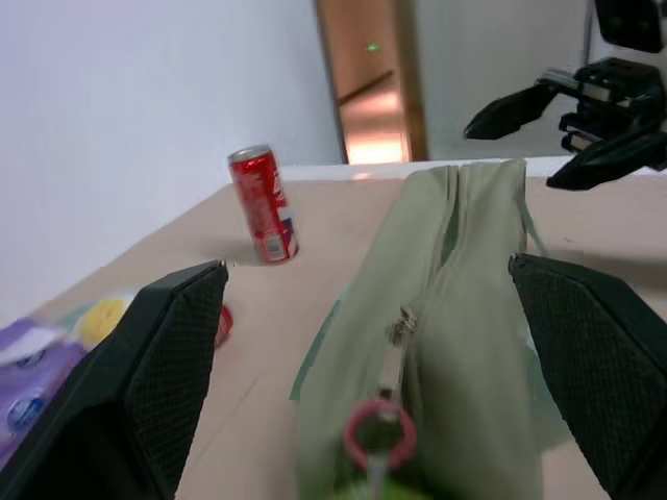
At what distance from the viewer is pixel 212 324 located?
9.0 centimetres

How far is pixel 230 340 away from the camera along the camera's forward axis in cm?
41.4

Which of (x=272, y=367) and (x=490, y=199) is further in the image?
(x=272, y=367)

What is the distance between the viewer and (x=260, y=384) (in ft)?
1.162

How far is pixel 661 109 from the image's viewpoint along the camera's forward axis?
0.816ft

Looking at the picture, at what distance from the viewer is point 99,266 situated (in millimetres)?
621

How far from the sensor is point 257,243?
0.517 meters

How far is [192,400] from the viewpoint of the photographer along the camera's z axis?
77 millimetres

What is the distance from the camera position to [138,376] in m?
0.060

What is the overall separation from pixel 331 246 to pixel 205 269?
44.7cm

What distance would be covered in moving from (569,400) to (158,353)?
0.076 metres

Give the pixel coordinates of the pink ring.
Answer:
(380, 429)

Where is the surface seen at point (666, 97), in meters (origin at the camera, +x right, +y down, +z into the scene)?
(0.206, -0.095, 0.251)

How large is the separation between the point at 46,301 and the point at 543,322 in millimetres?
648

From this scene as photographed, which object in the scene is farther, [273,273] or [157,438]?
[273,273]

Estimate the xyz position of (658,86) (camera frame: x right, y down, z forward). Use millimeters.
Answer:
(200, -101, 250)

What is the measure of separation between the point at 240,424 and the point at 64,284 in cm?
41.2

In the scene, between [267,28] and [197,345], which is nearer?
[197,345]
